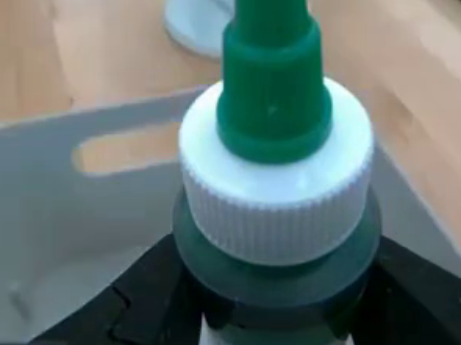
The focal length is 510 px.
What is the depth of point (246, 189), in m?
0.069
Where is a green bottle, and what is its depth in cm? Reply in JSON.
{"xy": [277, 213], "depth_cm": 6.8}
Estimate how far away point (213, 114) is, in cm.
7.7
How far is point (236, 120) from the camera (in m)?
0.070
